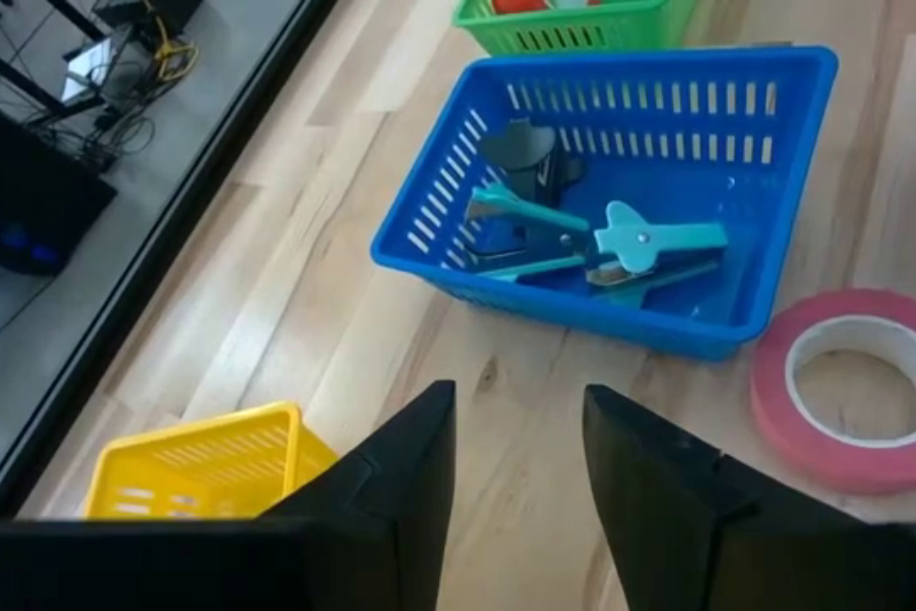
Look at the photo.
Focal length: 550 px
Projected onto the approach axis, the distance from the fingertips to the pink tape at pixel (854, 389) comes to 74 millimetres.
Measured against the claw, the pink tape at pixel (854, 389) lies right.
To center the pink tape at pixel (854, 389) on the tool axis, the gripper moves 124 millimetres to the right and 35 millimetres down.
